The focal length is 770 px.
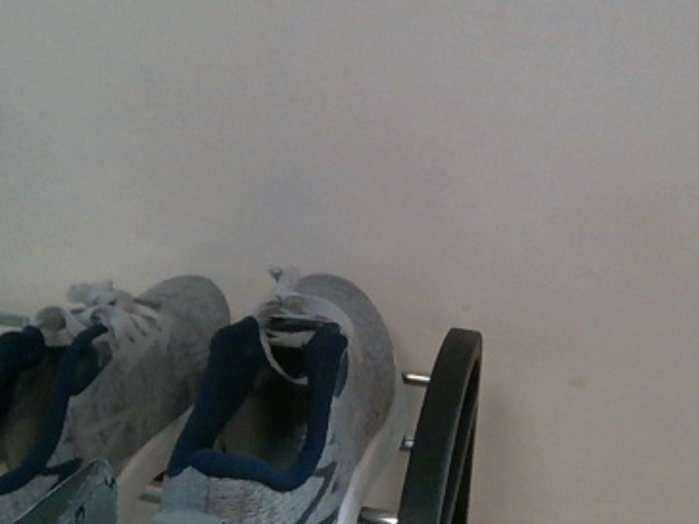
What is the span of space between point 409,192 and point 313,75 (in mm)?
91

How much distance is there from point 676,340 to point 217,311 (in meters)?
0.29

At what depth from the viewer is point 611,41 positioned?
41.4cm

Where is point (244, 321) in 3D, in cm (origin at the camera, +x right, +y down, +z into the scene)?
(-4.9, 2.9, 36.4)

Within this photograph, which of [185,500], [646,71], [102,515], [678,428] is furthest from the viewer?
[678,428]

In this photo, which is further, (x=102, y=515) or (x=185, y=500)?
(x=185, y=500)

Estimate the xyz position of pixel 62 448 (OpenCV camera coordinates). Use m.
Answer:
(-0.115, 0.075, 0.305)

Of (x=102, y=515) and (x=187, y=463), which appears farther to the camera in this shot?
(x=187, y=463)

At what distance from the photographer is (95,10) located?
47.2 cm

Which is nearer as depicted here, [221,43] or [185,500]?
[185,500]

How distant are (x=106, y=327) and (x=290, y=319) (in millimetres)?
83

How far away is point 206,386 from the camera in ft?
1.11

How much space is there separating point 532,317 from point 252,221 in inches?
7.69

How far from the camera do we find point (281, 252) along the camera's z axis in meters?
0.52

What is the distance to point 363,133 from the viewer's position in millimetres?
468

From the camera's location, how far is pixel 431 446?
35.4cm

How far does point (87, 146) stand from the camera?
0.52 metres

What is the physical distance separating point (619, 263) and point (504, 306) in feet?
0.25

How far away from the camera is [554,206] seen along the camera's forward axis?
462mm

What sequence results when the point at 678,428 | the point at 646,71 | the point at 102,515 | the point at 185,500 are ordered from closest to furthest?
1. the point at 102,515
2. the point at 185,500
3. the point at 646,71
4. the point at 678,428

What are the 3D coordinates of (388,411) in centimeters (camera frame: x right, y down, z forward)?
(2.2, 8.5, 42.8)

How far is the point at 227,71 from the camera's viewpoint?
47.0 centimetres

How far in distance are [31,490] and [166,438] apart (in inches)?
3.41
